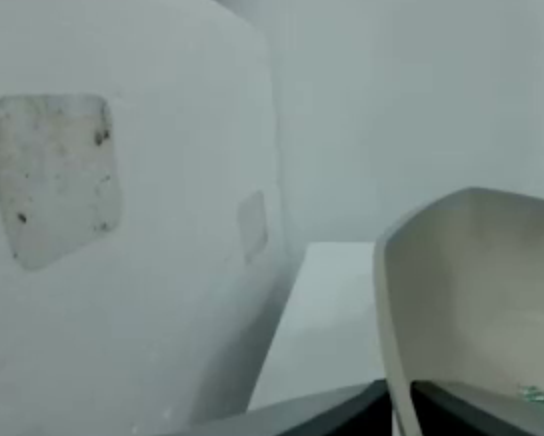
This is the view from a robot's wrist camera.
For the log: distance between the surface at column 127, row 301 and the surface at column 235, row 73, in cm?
19.0 centimeters.
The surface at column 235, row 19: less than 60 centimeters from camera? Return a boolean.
True
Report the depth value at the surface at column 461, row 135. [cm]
27.9 centimeters.
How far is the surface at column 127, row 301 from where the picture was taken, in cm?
14.9 centimeters.
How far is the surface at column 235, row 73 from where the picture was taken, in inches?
9.9 inches.
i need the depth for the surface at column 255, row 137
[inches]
11.5 inches.
